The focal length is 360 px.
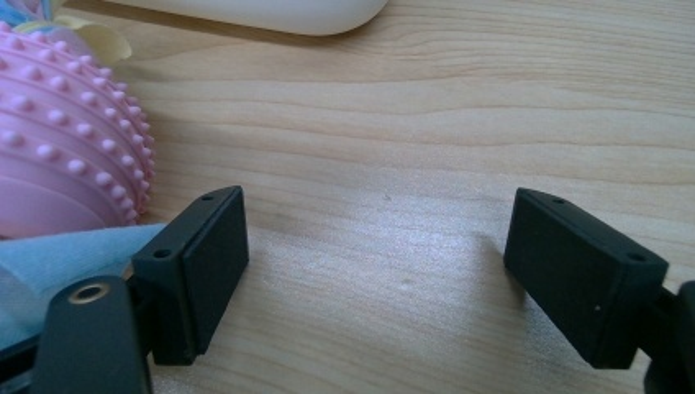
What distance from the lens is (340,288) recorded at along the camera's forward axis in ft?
0.32

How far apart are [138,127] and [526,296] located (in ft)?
0.37

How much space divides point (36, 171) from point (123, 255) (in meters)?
0.02

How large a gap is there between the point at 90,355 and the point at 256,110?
9.8 cm

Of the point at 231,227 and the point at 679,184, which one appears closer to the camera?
the point at 231,227

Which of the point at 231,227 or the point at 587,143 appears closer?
the point at 231,227

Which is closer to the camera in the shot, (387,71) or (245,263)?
(245,263)

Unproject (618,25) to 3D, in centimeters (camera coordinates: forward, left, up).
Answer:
(14.9, -11.5, 7.2)

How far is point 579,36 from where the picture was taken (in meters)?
0.15

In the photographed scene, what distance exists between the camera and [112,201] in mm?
79

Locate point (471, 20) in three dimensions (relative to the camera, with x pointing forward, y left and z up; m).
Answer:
(0.151, -0.053, 0.075)

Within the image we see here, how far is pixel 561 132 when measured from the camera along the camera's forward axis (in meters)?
0.12

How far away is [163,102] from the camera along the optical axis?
12.9 centimetres

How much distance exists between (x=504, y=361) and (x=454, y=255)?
29 mm

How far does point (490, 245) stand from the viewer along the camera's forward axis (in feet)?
0.34

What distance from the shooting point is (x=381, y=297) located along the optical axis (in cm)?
9.7

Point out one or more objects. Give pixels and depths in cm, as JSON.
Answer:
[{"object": "pink spiked ball toy", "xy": [58, 156], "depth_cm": 6.9}]

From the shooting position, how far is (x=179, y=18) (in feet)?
0.50
